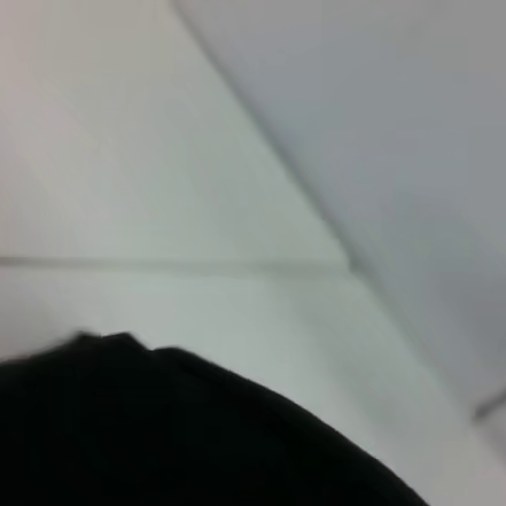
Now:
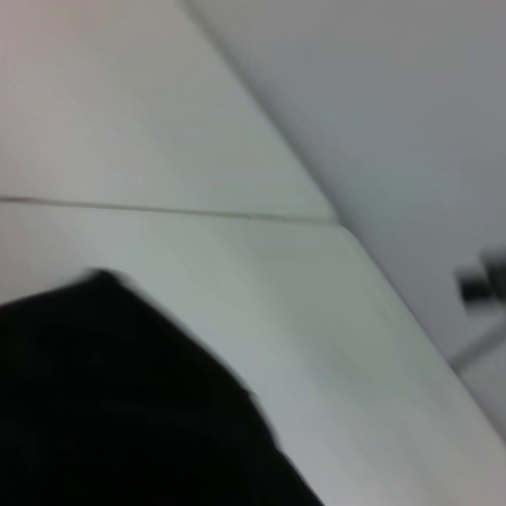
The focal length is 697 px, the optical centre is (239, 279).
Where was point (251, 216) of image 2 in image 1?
[259, 263]
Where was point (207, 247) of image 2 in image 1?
[211, 300]
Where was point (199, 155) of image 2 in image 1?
[204, 200]
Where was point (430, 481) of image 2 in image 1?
out of view
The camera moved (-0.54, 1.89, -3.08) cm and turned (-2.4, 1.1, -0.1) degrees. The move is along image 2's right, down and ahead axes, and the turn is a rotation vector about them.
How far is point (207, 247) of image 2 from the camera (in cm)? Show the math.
In image 1: (211, 300)
Lens distortion: small
Corrected for the turn = (211, 300) rotated by (2.4, -1.1, 0.1) degrees = (198, 271)
Parallax in y = 271 - 247 = 24 px
Pixels from centre = 271 - 279 = -8 px
Depth = (focal length × move down - pixels from centre × move ahead) / parallax = (697 × 1.89 - (-8) × (-3.08)) / 24 = (1317.33 - 24.64) / 24 = 1292.69 / 24 = 53.9 cm
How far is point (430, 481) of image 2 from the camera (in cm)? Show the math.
In image 1: out of view, so can't triangulate
Estimated depth ≈ 58.2 cm
